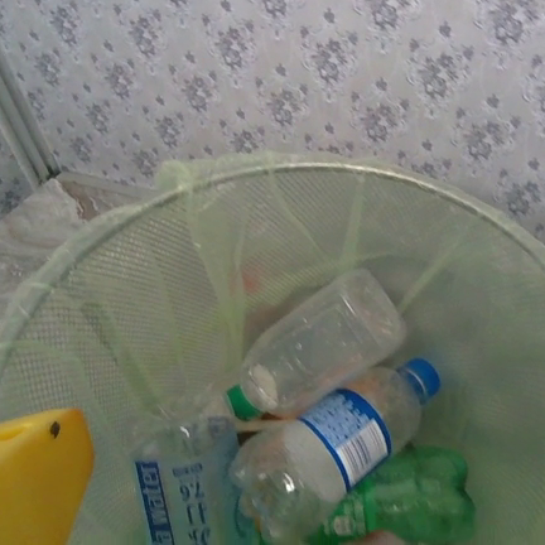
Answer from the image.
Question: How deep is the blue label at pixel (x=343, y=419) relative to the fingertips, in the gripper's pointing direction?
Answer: 156 millimeters

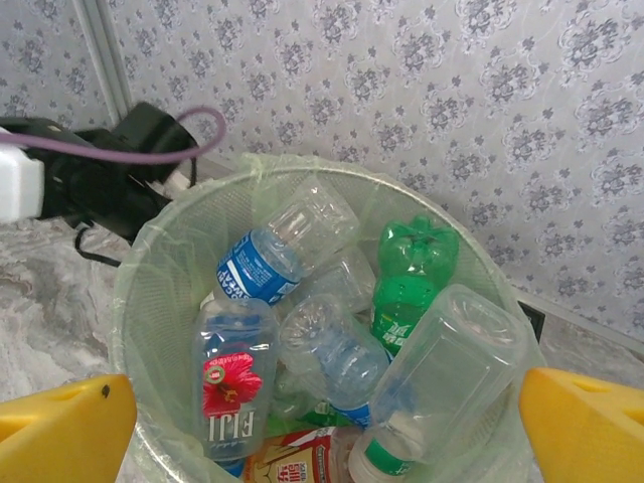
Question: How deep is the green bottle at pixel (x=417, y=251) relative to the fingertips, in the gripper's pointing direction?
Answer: 185 millimeters

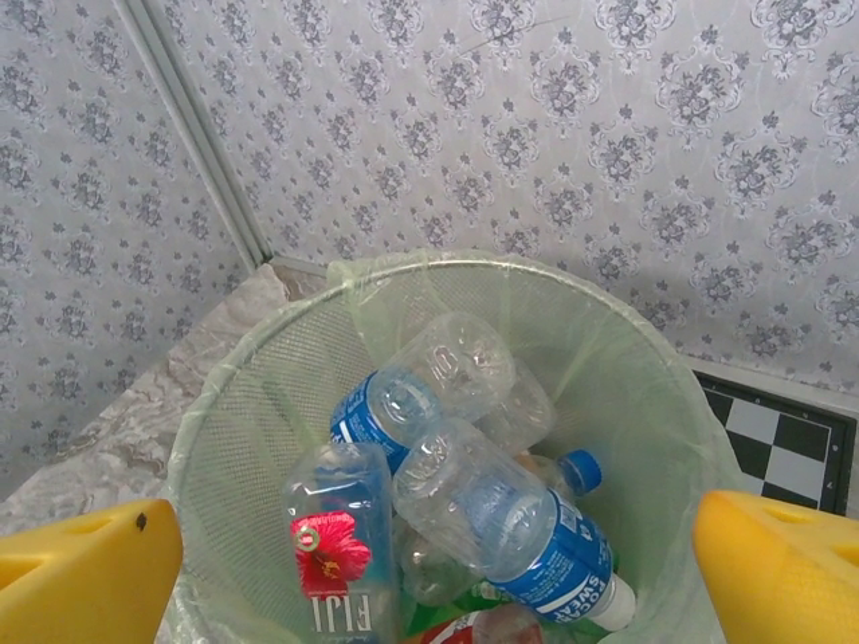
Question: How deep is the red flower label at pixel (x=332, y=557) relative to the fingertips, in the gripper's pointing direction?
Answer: 128 millimeters

